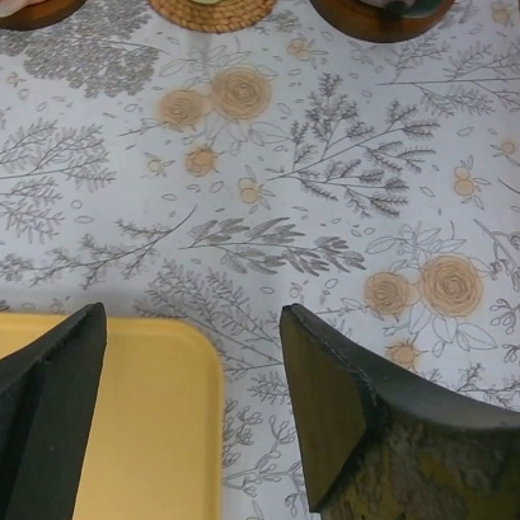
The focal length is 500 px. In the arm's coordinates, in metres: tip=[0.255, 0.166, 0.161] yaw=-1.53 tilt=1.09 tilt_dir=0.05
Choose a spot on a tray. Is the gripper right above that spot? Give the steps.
Tray: pixel (149, 493)
Spot straight below the gripper: (200, 340)
Error right in the image ≈ -0.030 m
Error up in the image ≈ -0.086 m
Image right, in the arm's axes = (cos(yaw), sin(yaw)) = (cos(-1.53), sin(-1.53)) = (0.041, -0.999)
Image up, in the arm's axes = (-sin(yaw), cos(yaw)) = (0.999, 0.041)
Move = error right · image right + error up · image up = -0.030 · (0.041, -0.999) + (-0.086) · (0.999, 0.041) = (-0.087, 0.026) m
Target = tip + move = (0.255, 0.166) + (-0.087, 0.026) = (0.168, 0.192) m
Length of the move = √((-0.087)² + 0.026²) = 0.091 m
Lined up (within 0.02 m)? 0.091 ≥ 0.02, so no
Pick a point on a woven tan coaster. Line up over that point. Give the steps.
Woven tan coaster: pixel (243, 10)
Spot straight below the gripper: (200, 340)
Error right in the image ≈ 0.029 m
Error up in the image ≈ 0.220 m
Image right, in the arm's axes = (cos(yaw), sin(yaw)) = (cos(-1.53), sin(-1.53)) = (0.041, -0.999)
Image up, in the arm's axes = (-sin(yaw), cos(yaw)) = (0.999, 0.041)
Move = error right · image right + error up · image up = 0.029 · (0.041, -0.999) + 0.220 · (0.999, 0.041) = (0.221, -0.020) m
Target = tip + move = (0.255, 0.166) + (0.221, -0.020) = (0.476, 0.146) m
Length of the move = √(0.221² + (-0.020)²) = 0.222 m
Lined up before the move (within 0.02 m)? 0.222 ≥ 0.02, so no
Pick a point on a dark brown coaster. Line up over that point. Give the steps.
Dark brown coaster: pixel (47, 13)
Spot straight below the gripper: (200, 340)
Error right in the image ≈ -0.102 m
Error up in the image ≈ 0.214 m
Image right, in the arm's axes = (cos(yaw), sin(yaw)) = (cos(-1.53), sin(-1.53)) = (0.041, -0.999)
Image up, in the arm's axes = (-sin(yaw), cos(yaw)) = (0.999, 0.041)
Move = error right · image right + error up · image up = -0.102 · (0.041, -0.999) + 0.214 · (0.999, 0.041) = (0.210, 0.111) m
Target = tip + move = (0.255, 0.166) + (0.210, 0.111) = (0.465, 0.277) m
Length of the move = √(0.210² + 0.111²) = 0.238 m
Lined up before the move (within 0.02 m)? 0.238 ≥ 0.02, so no
